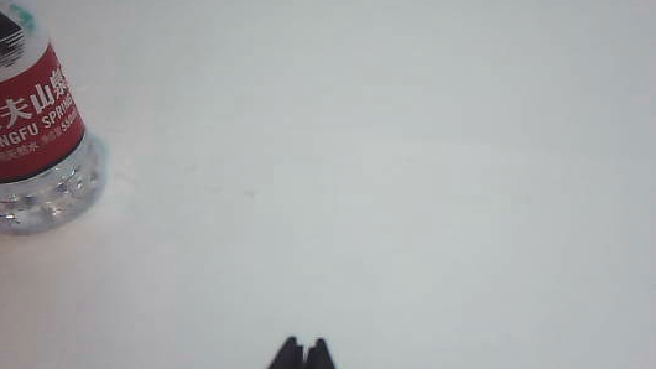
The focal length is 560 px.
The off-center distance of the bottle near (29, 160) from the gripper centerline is 151 millimeters left.
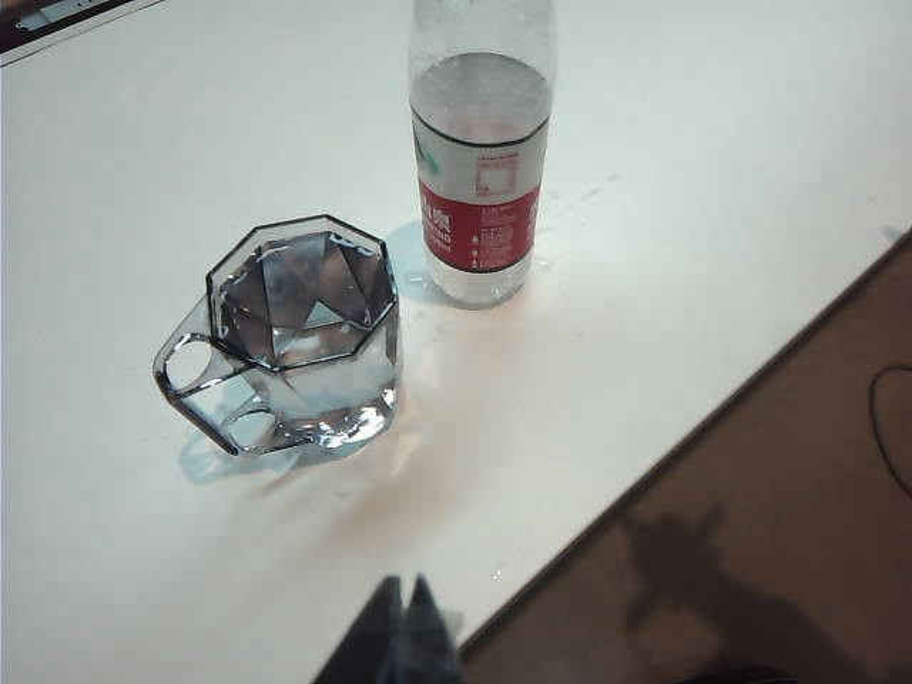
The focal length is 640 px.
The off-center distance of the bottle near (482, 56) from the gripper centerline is 13 millimeters right.
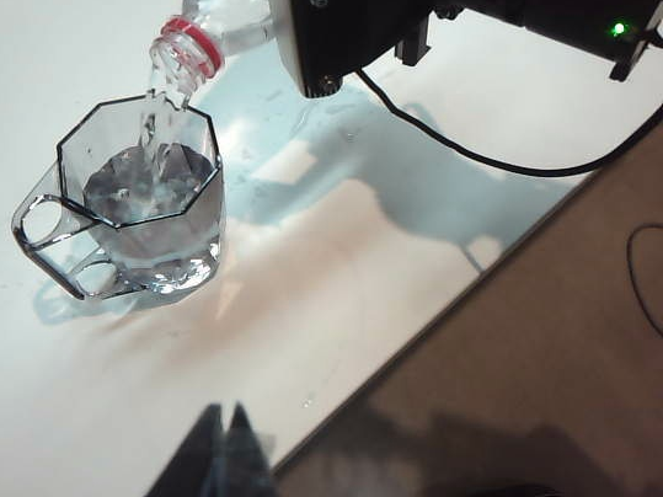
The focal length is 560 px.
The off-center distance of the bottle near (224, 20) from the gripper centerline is 18 millimeters left.
